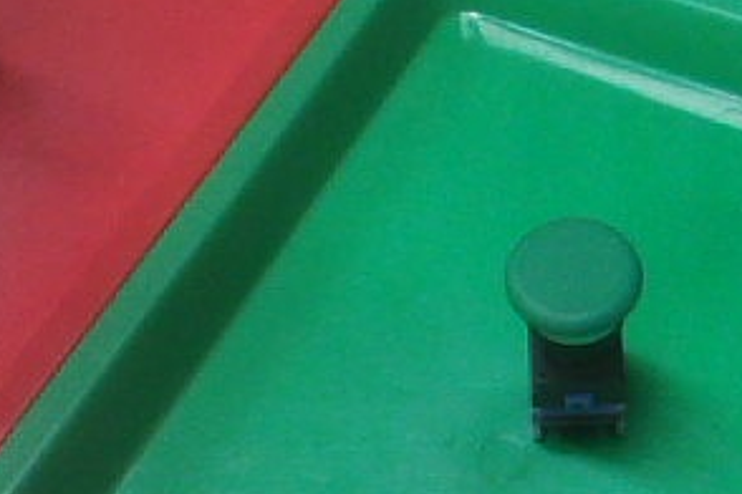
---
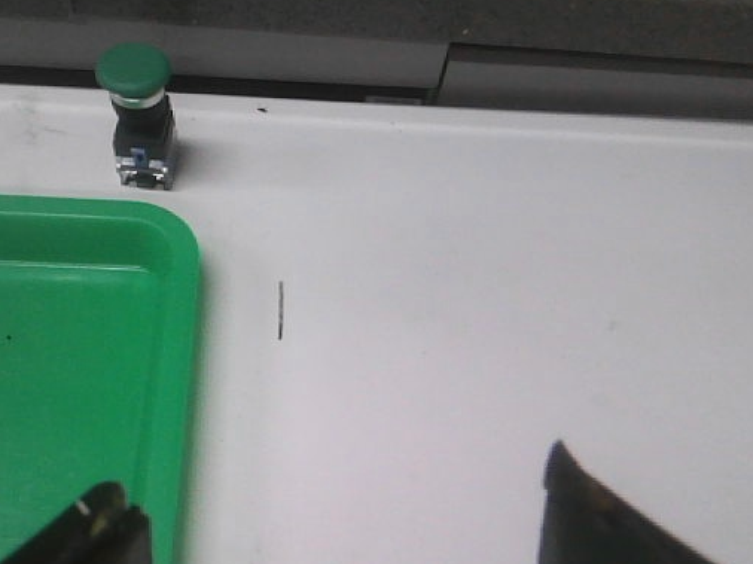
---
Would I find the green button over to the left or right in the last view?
left
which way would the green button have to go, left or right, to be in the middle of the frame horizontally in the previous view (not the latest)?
left
